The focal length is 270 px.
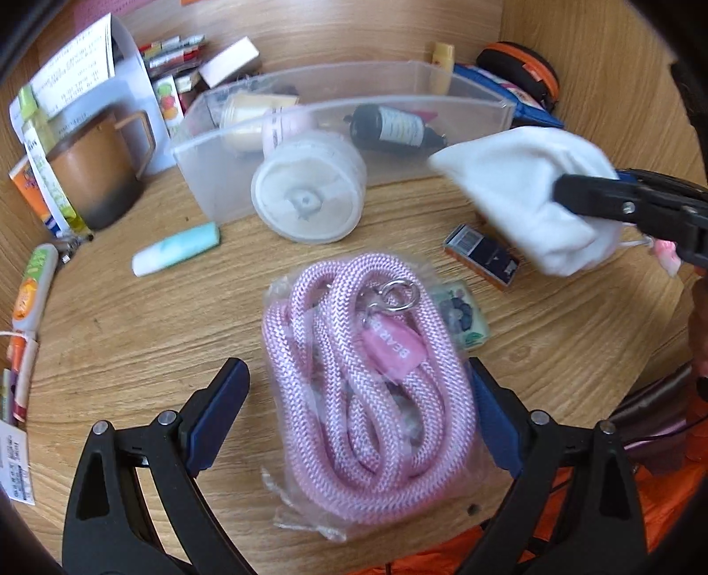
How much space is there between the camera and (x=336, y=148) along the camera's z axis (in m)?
0.129

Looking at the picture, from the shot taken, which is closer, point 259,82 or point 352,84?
point 259,82

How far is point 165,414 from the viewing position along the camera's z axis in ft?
0.211

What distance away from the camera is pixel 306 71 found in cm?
21.9

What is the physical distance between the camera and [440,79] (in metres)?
0.220

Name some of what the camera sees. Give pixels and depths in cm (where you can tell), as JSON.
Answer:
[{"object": "printed packet", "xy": [460, 316], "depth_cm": 13.0}, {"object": "white round tub", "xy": [309, 189], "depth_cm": 13.8}, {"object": "brown mug", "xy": [95, 176]}, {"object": "small dark box", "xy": [482, 256], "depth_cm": 15.5}, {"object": "mint tube", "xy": [176, 249], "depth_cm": 15.6}, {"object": "pouch", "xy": [522, 186], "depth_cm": 9.6}]

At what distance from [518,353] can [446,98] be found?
16.9 cm

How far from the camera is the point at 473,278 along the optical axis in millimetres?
154

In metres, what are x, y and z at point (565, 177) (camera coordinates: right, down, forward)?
(0.091, -0.047, 0.084)

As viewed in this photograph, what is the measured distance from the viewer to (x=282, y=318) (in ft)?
0.365

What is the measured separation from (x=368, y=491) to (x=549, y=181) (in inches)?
5.53

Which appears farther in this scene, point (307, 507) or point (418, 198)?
point (418, 198)

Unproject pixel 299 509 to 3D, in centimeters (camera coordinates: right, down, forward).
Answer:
(-2.3, 9.6, 8.6)

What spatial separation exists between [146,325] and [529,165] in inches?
8.96

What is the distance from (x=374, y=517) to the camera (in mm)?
69

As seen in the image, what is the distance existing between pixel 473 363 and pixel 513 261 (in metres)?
0.089

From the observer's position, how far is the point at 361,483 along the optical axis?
0.258ft

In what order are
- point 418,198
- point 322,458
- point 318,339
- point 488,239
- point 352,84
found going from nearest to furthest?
point 322,458, point 318,339, point 488,239, point 418,198, point 352,84
